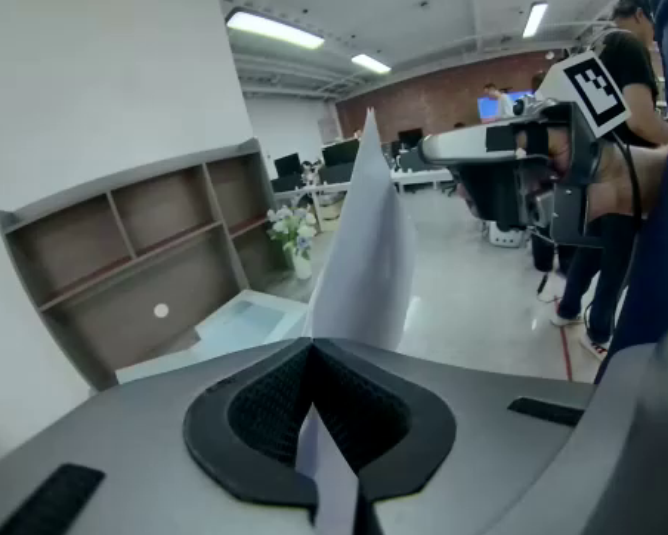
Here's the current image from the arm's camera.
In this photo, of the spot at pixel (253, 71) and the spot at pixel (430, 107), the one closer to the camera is the spot at pixel (253, 71).
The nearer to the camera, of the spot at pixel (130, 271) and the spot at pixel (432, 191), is the spot at pixel (130, 271).
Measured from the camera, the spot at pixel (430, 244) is 2.52m away.
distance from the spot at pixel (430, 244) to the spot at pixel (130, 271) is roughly 2.66m
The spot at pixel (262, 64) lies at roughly 2.43m from the camera.
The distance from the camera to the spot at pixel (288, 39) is 1.54m.
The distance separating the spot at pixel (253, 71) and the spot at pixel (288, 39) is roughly 1.82m.
